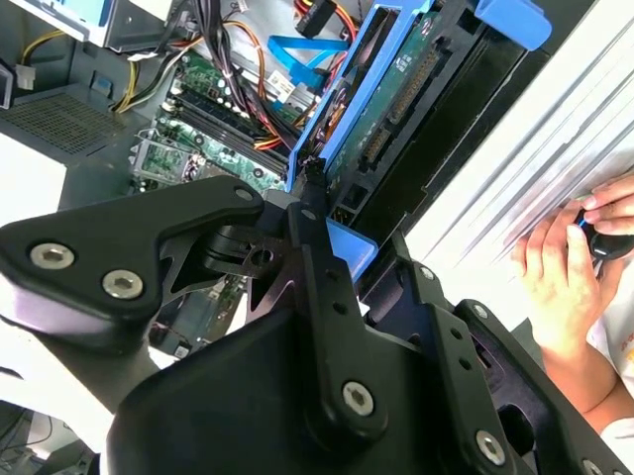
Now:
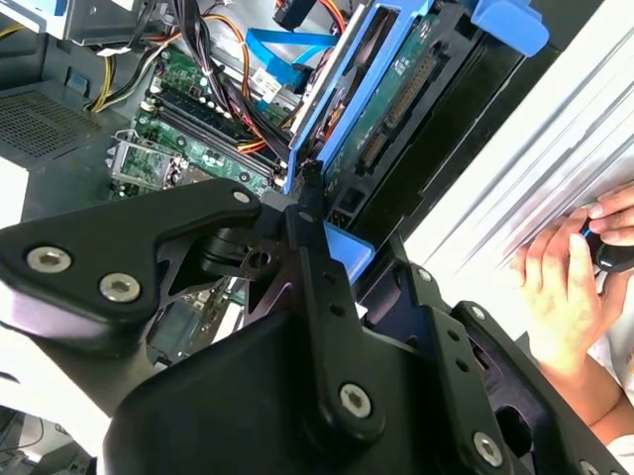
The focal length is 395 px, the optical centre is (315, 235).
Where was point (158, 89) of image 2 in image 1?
[179, 91]
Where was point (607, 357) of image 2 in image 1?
[604, 346]
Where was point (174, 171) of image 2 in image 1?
[192, 168]
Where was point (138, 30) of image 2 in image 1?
[165, 36]
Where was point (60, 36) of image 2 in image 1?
[101, 44]
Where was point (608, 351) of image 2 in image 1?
[605, 340]
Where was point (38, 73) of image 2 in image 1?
[65, 77]
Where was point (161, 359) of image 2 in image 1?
[183, 344]
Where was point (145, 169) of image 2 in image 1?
[164, 166]
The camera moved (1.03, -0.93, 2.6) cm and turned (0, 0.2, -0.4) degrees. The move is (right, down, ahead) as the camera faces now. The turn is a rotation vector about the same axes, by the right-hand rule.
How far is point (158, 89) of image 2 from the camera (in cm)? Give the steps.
In image 1: (179, 91)
Lens distortion: small
With the camera's turn undone = (179, 91) rotated by (0, -0.2, 0.4) degrees = (178, 90)
Shift in x = 178 − 158 = 20 px
Pixels from centre = 178 − 315 = -137 px
Depth = (focal length × move right − pixels from centre × move ahead) ÷ shift = (395 × 1.03 − (-137) × 2.6) ÷ 20 = (406.85 − (-356.2)) ÷ 20 = 763.05 ÷ 20 = 38.2 cm
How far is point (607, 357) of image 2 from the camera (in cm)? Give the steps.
In image 1: (604, 346)
Lens distortion: small
With the camera's turn undone = (604, 346) rotated by (0, -0.2, 0.4) degrees = (601, 348)
Shift in y = 348 − 357 = -9 px, too small to triangulate
Estimated depth ≈ 56.3 cm
